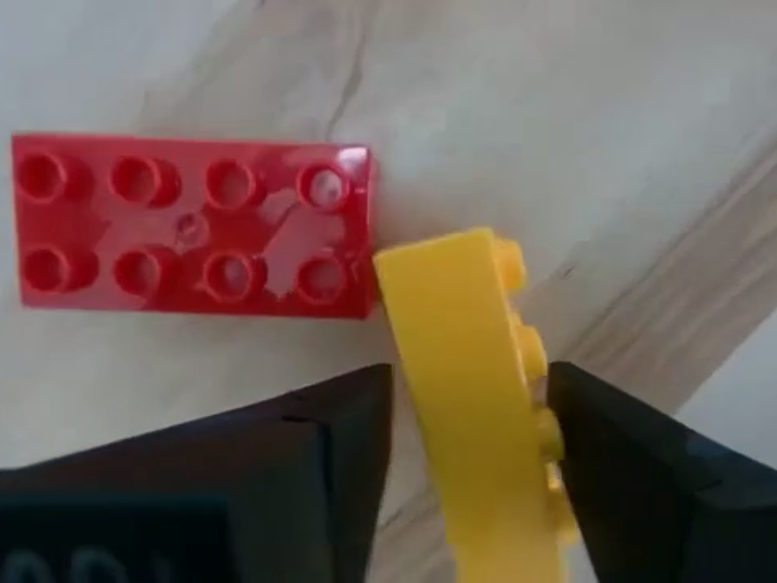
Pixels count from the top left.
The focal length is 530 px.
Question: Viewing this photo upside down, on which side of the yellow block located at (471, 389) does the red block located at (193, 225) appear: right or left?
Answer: Right.

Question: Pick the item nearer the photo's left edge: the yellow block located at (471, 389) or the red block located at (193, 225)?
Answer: The red block.

